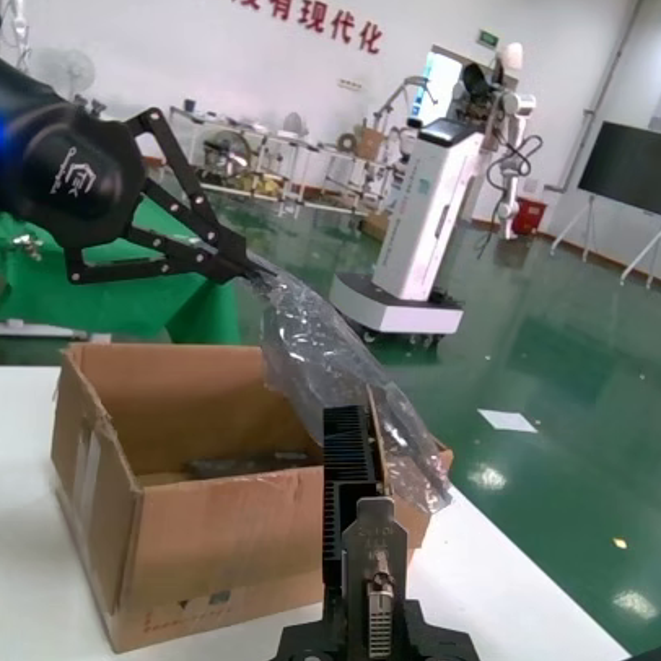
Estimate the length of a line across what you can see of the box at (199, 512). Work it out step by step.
True span ≈ 28.8 cm
Edges: (157, 345), (227, 624)
Span in pixels = √((227 − 157)² + (624 − 345)²) = 288 px
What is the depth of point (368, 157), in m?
6.164
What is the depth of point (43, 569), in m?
0.574
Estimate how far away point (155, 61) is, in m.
5.560
